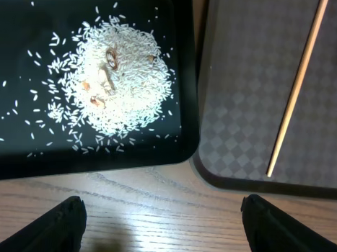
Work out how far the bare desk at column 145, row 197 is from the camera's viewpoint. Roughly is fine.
About 0.27 meters.
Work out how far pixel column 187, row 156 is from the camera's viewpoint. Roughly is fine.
About 0.23 meters.
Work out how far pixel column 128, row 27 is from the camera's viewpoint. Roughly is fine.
About 0.25 meters.
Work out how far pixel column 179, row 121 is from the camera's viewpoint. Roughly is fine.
About 0.26 meters.
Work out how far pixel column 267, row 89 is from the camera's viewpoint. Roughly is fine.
About 0.28 meters.
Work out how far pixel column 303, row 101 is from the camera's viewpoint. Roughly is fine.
About 0.28 meters.
